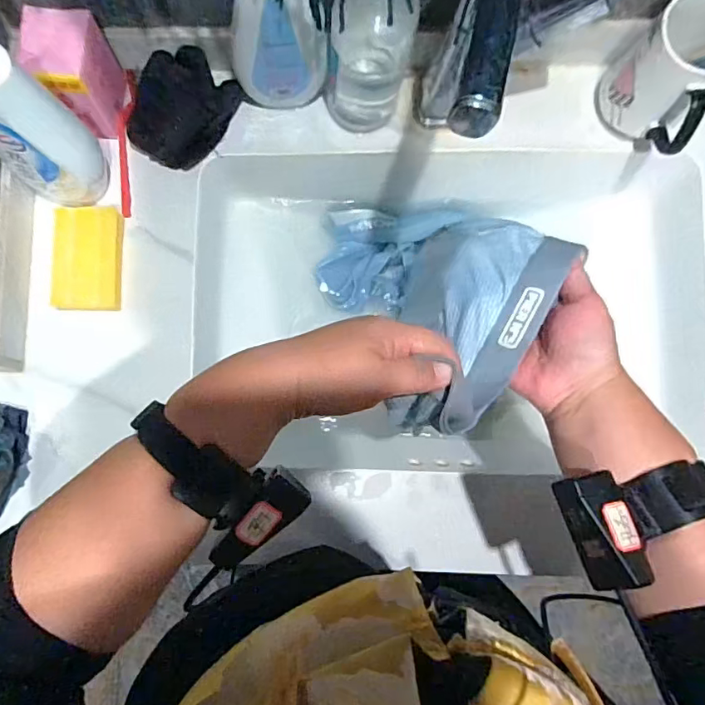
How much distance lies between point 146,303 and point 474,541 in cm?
42.6

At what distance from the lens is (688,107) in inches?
20.73

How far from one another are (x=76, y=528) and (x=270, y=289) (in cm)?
43.1

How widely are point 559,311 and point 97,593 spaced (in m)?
0.362

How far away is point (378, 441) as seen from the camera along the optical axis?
1.944 feet

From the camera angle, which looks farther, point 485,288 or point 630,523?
point 485,288

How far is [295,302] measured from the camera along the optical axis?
65.0cm

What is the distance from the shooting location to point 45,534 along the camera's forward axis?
0.792ft

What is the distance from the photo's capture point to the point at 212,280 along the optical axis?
0.583m

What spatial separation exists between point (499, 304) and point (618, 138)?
313 mm

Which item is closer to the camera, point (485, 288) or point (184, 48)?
point (485, 288)

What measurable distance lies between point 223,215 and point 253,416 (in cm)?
38.5

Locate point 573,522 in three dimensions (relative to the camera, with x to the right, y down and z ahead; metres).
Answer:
(0.134, 0.107, 0.336)

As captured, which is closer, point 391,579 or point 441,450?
point 391,579

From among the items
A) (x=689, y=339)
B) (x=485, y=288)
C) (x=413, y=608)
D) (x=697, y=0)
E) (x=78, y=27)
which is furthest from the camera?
(x=689, y=339)

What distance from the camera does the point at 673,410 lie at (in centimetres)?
61.1

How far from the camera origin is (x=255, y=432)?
29.1 cm

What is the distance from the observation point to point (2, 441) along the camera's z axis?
1.529 feet

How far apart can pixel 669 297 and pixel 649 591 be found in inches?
15.65

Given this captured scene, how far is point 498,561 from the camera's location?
52.7 centimetres

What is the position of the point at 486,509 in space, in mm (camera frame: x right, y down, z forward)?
(133, 162, 538)

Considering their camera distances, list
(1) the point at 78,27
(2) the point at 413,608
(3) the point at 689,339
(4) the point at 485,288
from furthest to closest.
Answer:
(3) the point at 689,339, (1) the point at 78,27, (4) the point at 485,288, (2) the point at 413,608

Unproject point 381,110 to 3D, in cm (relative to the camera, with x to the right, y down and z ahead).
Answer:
(2.5, -25.6, 58.3)
